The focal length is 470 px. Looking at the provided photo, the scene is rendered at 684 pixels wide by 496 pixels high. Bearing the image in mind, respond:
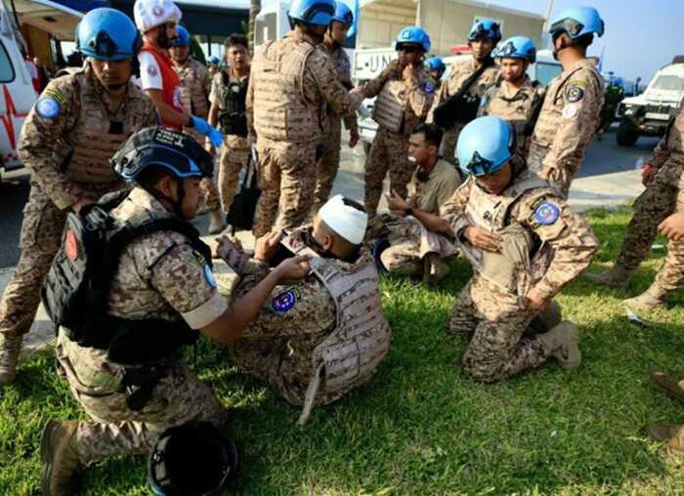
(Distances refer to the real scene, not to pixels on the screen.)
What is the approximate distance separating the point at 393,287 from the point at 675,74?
13.3 meters

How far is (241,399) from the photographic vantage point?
8.43 feet

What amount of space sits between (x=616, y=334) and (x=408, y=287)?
1.52m

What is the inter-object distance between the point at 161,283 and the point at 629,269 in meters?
3.79

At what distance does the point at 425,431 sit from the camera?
96.6 inches

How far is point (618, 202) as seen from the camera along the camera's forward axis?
6918 mm

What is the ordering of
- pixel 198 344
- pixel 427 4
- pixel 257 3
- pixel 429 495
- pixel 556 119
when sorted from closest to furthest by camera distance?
pixel 429 495, pixel 198 344, pixel 556 119, pixel 427 4, pixel 257 3

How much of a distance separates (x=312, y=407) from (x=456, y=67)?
12.8 feet

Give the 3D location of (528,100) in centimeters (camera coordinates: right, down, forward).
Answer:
(162, -129, 409)

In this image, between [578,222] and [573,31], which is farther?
[573,31]

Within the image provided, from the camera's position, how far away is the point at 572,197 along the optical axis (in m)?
7.11

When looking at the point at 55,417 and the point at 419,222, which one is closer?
the point at 55,417

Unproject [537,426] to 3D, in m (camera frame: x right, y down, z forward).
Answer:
(1.04, 0.95, 2.51)

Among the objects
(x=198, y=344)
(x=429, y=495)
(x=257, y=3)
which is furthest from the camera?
(x=257, y=3)

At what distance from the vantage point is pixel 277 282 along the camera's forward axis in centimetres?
205

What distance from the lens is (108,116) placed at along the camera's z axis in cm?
246

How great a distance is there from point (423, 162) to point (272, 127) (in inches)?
48.1

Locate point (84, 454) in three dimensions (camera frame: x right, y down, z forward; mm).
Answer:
(-1107, 889, 2027)

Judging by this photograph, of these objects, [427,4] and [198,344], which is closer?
[198,344]

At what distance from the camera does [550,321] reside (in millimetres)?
3162

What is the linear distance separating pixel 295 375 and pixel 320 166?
284 centimetres

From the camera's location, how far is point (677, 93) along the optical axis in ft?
40.0

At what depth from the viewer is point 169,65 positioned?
10.9 feet
